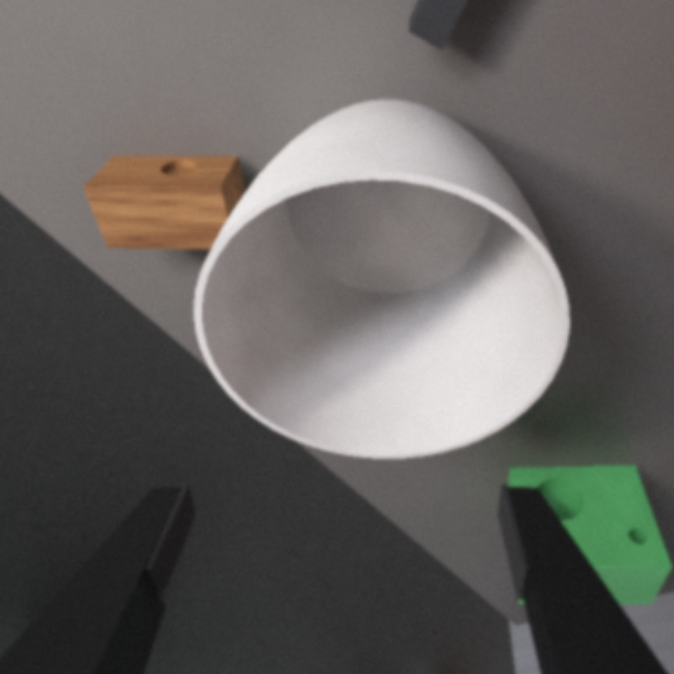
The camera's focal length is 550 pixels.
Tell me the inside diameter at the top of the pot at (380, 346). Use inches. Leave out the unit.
5.0
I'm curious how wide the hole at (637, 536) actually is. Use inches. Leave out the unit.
0.5
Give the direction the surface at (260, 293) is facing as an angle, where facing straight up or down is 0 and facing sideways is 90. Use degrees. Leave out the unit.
82
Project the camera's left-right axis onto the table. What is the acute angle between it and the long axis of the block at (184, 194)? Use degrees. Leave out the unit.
4
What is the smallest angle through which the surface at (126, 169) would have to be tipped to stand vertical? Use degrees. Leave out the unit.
0
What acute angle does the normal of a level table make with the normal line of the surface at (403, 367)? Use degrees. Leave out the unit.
83
